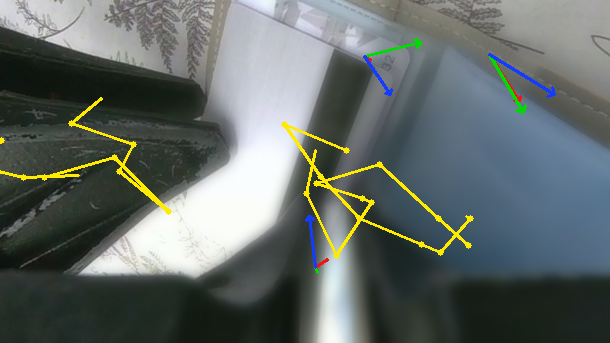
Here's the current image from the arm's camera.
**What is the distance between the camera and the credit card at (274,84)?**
Maybe 0.148 m.

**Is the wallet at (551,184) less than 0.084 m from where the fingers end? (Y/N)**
Y

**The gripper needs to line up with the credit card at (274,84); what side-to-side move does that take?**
It's 0.019 m left.

